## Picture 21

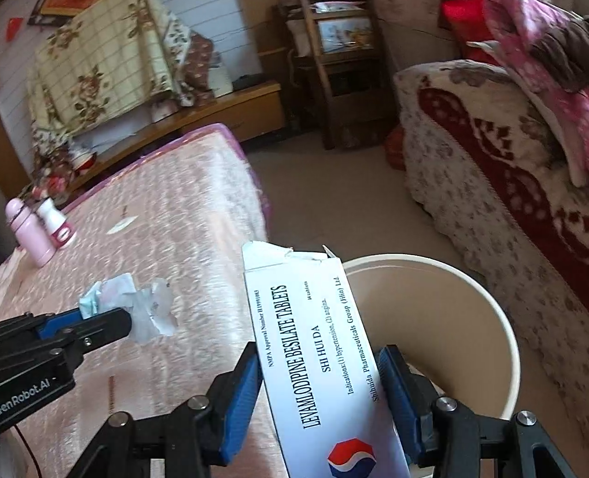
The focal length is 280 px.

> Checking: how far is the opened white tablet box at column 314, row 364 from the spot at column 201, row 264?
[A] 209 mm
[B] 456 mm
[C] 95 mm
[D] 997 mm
[A]
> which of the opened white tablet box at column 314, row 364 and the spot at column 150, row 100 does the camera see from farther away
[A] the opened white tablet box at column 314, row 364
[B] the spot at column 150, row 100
[B]
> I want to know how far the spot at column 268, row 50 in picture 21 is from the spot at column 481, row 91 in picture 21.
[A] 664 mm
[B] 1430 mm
[B]
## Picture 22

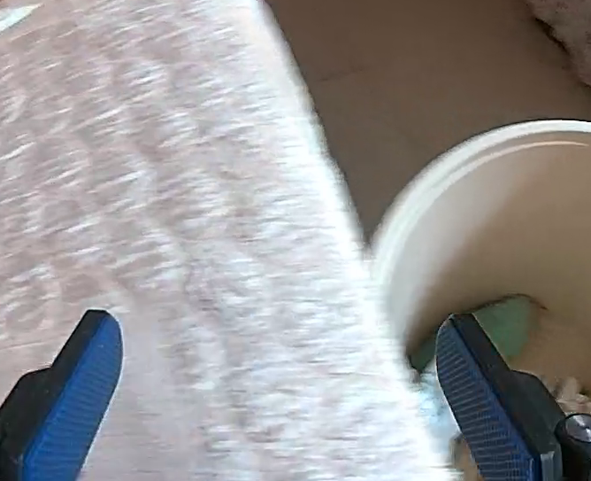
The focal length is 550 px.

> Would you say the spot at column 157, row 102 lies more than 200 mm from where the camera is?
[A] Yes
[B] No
[A]
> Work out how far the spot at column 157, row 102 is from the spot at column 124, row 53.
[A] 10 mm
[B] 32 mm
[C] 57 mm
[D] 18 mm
[C]
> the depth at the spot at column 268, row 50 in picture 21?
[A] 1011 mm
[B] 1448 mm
[B]
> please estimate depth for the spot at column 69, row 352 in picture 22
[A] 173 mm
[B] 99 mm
[B]
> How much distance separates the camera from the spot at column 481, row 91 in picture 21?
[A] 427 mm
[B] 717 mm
[A]
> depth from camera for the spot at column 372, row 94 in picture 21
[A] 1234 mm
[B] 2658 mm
[A]
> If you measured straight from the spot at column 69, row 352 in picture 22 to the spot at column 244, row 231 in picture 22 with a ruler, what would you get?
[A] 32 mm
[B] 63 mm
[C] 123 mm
[C]
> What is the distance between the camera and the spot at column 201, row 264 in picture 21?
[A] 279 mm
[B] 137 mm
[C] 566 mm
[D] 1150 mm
[A]
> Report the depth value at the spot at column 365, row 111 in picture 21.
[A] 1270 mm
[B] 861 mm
[A]
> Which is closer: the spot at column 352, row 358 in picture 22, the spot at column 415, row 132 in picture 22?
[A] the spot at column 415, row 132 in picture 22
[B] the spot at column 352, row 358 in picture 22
[B]
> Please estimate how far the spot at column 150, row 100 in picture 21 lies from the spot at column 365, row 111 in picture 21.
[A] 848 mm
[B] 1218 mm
[B]
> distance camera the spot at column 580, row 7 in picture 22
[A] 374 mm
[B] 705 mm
[B]
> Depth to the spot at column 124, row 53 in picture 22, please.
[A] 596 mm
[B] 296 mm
[B]
